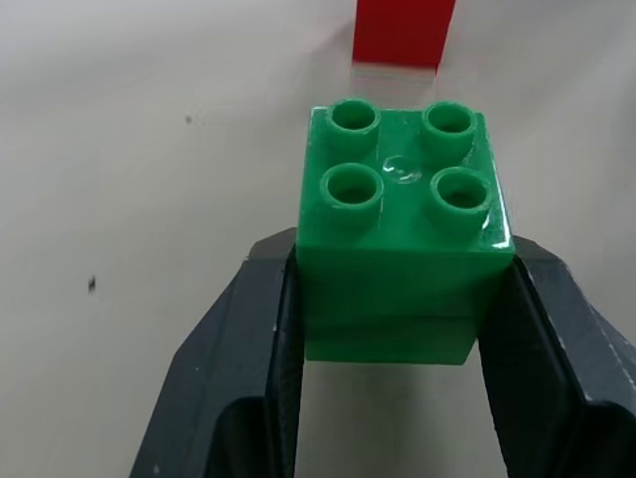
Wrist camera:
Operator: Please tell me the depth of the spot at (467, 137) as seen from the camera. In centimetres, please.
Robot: 9 centimetres
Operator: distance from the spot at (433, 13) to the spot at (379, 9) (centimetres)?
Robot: 2 centimetres
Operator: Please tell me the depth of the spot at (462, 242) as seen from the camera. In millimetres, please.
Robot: 77 millimetres
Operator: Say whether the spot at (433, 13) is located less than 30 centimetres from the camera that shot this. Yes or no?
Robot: Yes
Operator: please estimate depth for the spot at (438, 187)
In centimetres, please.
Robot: 8 centimetres
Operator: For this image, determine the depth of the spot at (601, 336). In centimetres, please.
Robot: 6 centimetres
